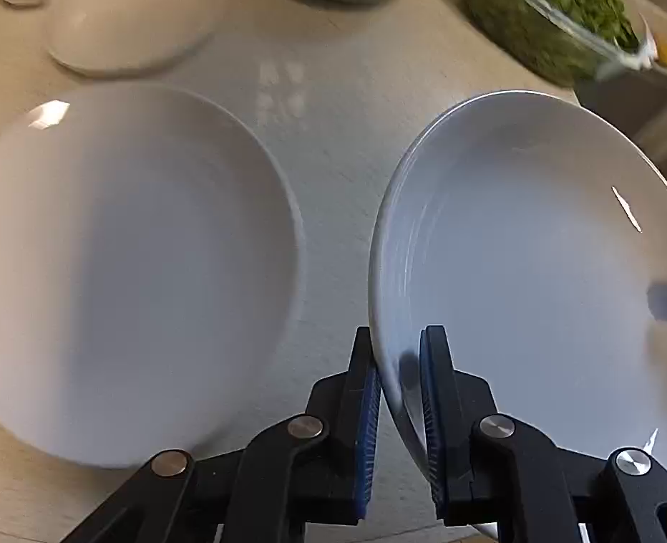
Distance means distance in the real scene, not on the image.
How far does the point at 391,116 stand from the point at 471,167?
5.05 inches

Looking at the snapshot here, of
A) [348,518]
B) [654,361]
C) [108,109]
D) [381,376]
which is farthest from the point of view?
[108,109]

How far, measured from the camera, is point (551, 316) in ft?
0.49

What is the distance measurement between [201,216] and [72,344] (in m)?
0.09

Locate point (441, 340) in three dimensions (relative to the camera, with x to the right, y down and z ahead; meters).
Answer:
(0.027, 0.017, 0.106)

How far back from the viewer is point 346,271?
21.3 cm

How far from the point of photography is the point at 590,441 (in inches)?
5.12

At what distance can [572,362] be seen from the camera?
0.14 meters

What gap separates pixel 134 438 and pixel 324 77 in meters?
0.23

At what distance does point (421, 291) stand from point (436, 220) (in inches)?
0.96

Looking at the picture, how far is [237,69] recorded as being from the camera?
244mm

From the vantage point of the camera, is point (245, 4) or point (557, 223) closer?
point (557, 223)

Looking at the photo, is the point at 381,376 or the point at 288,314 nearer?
the point at 381,376

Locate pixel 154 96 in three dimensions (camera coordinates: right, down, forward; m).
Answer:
(-0.107, -0.097, 0.224)

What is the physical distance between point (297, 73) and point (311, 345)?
165 mm

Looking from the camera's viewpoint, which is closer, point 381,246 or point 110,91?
point 381,246

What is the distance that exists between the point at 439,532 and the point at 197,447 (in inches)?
4.53

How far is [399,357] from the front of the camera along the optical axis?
112 millimetres

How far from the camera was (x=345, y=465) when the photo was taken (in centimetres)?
7.3

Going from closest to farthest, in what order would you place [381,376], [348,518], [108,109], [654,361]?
1. [348,518]
2. [381,376]
3. [654,361]
4. [108,109]

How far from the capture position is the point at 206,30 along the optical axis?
0.818ft

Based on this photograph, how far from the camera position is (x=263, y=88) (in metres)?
0.24

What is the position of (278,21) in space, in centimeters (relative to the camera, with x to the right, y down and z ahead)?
(-4.3, -17.1, 26.7)
